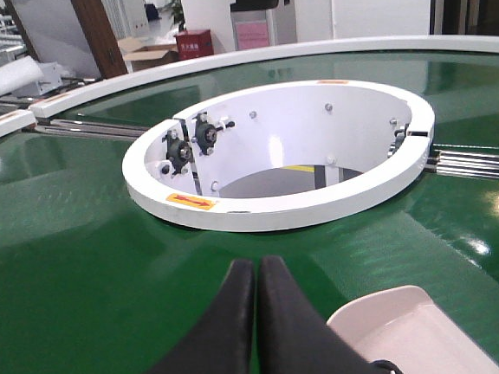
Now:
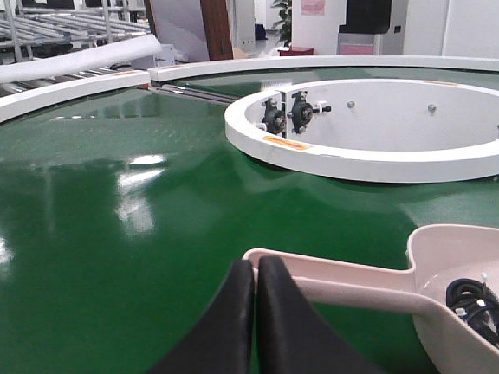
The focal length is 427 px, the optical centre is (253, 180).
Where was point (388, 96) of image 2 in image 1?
[287, 101]
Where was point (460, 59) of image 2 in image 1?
[348, 41]
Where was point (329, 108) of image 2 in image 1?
[232, 123]
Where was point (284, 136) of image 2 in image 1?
[193, 165]
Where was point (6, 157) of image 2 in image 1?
out of view
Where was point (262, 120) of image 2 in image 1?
[166, 156]
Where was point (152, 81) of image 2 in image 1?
[38, 118]
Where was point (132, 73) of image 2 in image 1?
[12, 115]
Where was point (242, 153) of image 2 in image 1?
[148, 214]
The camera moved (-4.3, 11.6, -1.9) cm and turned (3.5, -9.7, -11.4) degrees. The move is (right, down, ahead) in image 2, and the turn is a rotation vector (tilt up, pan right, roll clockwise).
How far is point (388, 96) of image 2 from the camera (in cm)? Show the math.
Same point in image 1: (287, 101)
Lens distortion: small
With the camera's turn undone = (287, 101) rotated by (-3.5, 9.7, 11.4) degrees = (373, 141)
Disparity in y = 141 - 96 = 45 px
Pixels from centre = 141 - 180 = -39 px
Depth = (focal length * move down - pixels from centre * move ahead) / disparity = (427 * 11.6 - (-39) * (-1.9)) / 45 = (4953.2 - 74.1) / 45 = 4879.1 / 45 = 108.4 cm
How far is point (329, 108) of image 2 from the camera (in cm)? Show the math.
Same point in image 1: (232, 123)
Lens distortion: small
With the camera's turn undone = (232, 123) rotated by (-3.5, 9.7, 11.4) degrees = (313, 153)
Disparity in y = 153 - 108 = 45 px
Pixels from centre = 153 - 180 = -27 px
Depth = (focal length * move down - pixels from centre * move ahead) / disparity = (427 * 11.6 - (-27) * (-1.9)) / 45 = (4953.2 - 51.3) / 45 = 4901.9 / 45 = 108.9 cm
